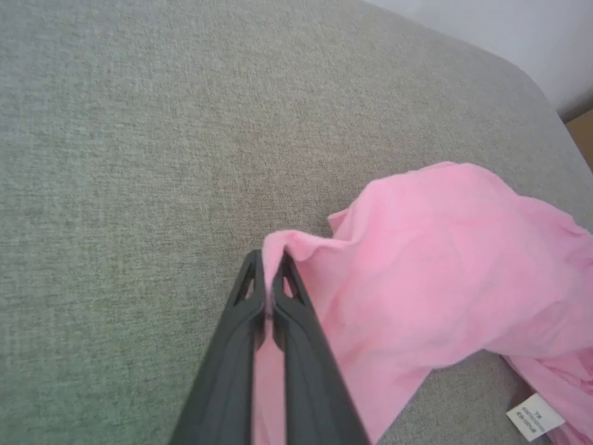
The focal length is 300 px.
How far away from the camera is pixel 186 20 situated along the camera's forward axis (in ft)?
0.626

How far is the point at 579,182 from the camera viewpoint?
397mm

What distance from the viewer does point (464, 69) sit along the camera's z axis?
36.5cm

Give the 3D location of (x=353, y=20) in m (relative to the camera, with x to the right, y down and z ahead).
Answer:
(0.055, -0.194, 0.299)

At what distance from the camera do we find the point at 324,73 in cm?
22.8

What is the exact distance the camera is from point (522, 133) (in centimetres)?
36.2

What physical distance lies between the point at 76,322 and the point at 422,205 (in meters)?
0.158

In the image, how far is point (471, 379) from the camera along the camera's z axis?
19.2 cm

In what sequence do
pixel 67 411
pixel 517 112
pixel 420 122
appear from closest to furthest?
pixel 67 411
pixel 420 122
pixel 517 112

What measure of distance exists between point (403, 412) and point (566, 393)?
0.392 ft

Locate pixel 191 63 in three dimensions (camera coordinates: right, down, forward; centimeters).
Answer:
(-6.1, -9.2, 17.6)

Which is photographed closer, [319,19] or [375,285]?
[375,285]

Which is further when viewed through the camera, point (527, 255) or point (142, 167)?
point (527, 255)

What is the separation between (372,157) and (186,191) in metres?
0.128

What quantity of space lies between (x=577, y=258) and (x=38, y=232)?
0.333m

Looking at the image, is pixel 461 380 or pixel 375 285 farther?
pixel 461 380

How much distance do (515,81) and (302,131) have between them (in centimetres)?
42.5

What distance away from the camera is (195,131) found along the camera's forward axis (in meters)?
0.157

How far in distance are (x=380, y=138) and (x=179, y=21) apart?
0.153 metres

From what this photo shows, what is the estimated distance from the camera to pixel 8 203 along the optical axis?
0.357 feet

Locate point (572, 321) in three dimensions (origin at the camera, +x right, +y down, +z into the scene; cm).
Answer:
(16.8, 6.0, 18.4)

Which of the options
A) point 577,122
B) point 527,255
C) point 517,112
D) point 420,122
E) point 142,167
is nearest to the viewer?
point 142,167

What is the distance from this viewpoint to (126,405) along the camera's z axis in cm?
10.6
